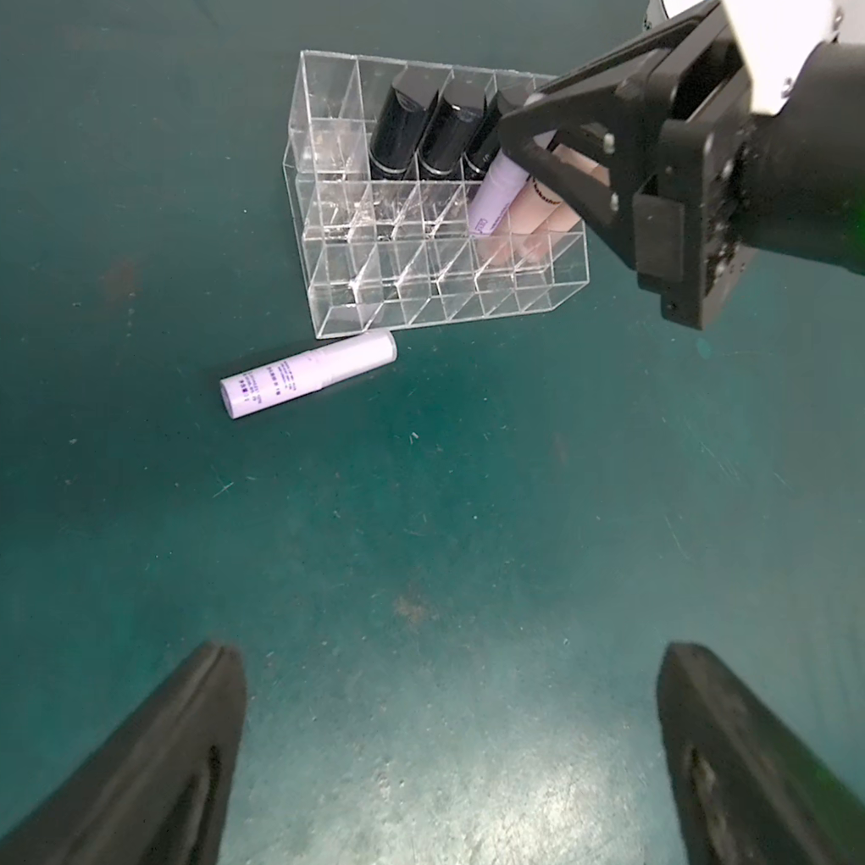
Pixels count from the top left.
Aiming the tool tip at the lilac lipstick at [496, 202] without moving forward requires 1.9 cm to the right and 3.1 cm up.
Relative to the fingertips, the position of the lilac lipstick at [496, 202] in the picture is higher.
